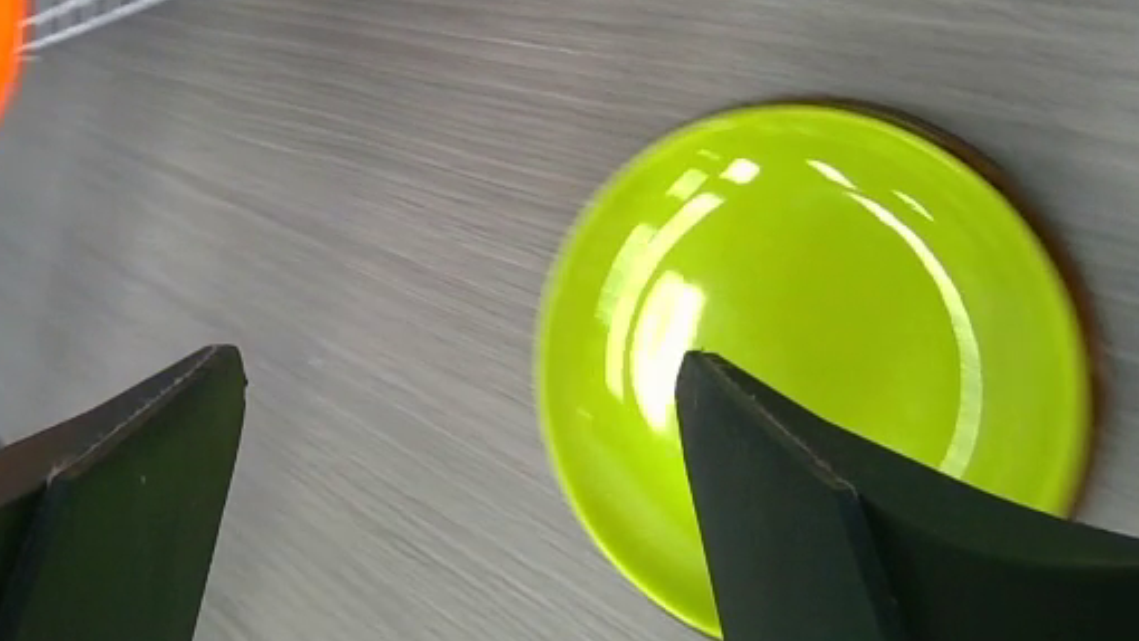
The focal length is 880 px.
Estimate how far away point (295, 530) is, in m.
0.40
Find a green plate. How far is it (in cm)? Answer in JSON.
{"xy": [814, 244], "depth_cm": 25.1}
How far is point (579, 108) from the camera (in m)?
0.32
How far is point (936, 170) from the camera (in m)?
0.22
